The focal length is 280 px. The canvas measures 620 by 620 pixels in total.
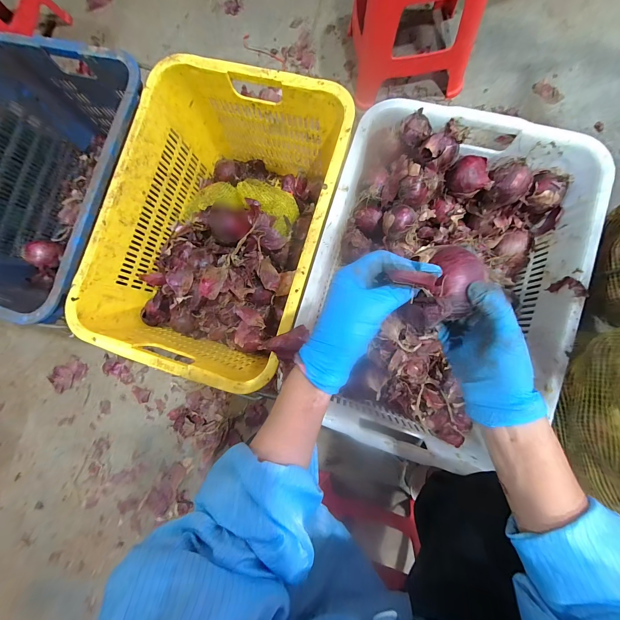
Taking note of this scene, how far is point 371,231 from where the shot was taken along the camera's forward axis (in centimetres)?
61.5

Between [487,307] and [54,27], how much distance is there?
1631mm

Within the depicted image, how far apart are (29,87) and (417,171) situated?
990mm

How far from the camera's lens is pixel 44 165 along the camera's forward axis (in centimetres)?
82.0

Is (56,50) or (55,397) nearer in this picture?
(56,50)

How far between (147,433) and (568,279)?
105.6cm

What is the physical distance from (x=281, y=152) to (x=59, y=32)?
3.353ft

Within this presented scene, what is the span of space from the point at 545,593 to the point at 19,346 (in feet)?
4.347

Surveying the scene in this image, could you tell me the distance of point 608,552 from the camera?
22.4cm

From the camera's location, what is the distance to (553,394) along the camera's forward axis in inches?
17.48

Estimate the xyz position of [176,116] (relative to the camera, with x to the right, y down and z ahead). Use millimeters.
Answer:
(-308, -448, 642)

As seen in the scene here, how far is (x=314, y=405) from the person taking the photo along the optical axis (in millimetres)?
265

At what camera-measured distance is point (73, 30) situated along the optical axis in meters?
1.006

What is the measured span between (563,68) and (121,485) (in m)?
1.746

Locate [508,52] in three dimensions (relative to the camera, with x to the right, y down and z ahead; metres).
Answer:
(0.577, -0.751, 0.809)

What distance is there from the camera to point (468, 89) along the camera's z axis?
2.658ft

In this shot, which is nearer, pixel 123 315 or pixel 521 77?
pixel 123 315

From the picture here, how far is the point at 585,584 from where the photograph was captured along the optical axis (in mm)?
219

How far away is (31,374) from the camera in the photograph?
34.96 inches

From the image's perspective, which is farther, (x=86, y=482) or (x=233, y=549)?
(x=86, y=482)

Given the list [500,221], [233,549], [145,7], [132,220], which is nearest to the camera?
[233,549]

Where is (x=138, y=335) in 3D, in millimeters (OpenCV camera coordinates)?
(-367, 55, 593)

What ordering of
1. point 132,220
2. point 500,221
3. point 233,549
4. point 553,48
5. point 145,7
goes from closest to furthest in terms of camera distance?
1. point 233,549
2. point 500,221
3. point 132,220
4. point 553,48
5. point 145,7
